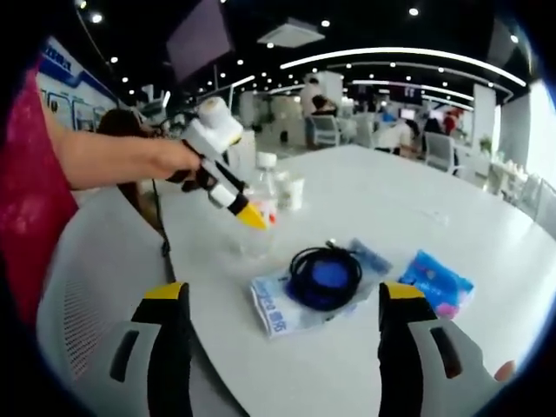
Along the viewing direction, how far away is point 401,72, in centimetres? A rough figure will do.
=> It's 302 centimetres away.
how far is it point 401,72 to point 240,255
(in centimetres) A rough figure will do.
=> Straight line: 541 centimetres.
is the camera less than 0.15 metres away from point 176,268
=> no
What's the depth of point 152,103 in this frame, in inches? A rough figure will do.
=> I'd say 125 inches.
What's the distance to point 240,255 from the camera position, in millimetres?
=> That's 333 millimetres.
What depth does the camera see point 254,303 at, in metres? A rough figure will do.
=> 0.24 metres.
